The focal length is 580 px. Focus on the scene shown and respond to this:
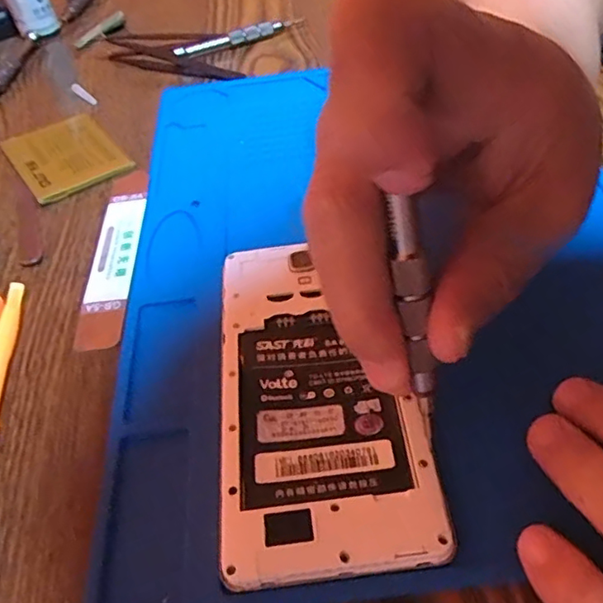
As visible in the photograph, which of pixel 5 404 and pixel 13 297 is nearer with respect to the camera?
pixel 5 404

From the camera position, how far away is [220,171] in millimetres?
318

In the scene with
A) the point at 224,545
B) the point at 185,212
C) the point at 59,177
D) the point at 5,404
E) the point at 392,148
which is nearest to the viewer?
the point at 392,148

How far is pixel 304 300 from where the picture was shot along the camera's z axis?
0.234 metres

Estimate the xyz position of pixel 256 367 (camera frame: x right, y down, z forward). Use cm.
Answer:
(-1.7, 2.5, 21.6)

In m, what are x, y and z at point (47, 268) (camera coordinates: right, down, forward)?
(-0.121, -0.016, 0.281)

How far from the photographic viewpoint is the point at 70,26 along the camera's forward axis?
0.476 meters

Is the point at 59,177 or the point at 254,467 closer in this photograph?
the point at 254,467

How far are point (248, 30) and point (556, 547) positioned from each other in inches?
15.40

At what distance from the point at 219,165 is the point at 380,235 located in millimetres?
203

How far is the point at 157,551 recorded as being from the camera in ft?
0.587

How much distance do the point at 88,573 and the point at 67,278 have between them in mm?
143

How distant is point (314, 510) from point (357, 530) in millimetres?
14

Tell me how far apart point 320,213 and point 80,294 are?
0.165 metres

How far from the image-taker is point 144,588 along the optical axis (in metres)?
0.172

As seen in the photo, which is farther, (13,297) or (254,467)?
(13,297)

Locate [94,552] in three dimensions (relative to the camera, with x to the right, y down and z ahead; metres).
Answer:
(-0.065, 0.079, 0.181)

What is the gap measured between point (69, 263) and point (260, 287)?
0.104 meters

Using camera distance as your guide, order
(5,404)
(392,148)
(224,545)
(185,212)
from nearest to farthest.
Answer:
(392,148) → (224,545) → (5,404) → (185,212)

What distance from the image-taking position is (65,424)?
21.5 centimetres

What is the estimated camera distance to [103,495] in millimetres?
193

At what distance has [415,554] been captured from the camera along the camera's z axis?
0.536ft

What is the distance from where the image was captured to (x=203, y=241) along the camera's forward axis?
0.279 m
